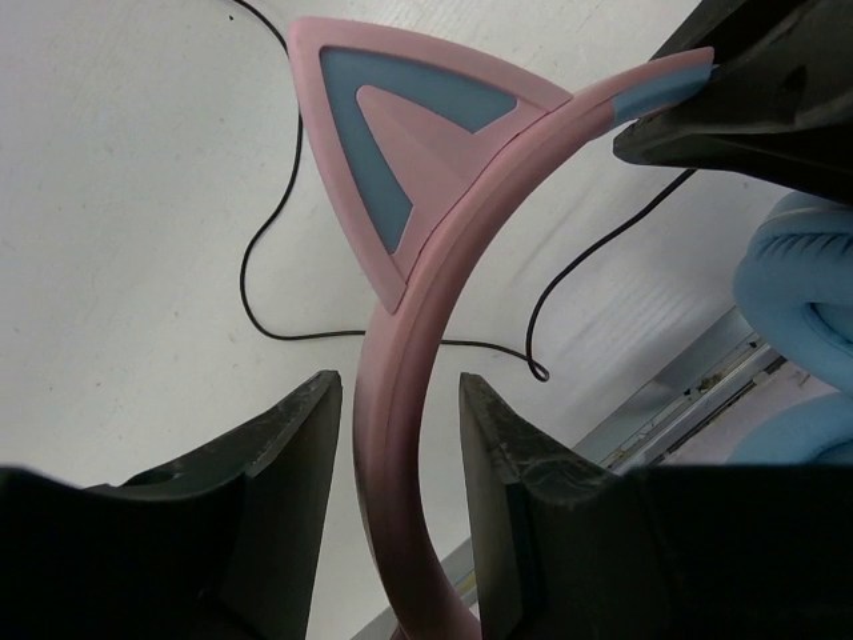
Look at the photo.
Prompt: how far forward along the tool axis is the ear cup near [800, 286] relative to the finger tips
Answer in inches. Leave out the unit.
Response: 0.5

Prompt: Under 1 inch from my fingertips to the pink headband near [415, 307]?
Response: No

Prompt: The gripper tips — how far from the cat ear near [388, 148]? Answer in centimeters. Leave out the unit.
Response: 7.3

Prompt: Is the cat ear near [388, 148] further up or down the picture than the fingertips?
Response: Up

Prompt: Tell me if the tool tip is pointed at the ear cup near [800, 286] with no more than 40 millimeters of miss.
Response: No

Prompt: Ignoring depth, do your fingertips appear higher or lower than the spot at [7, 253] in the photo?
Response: Lower

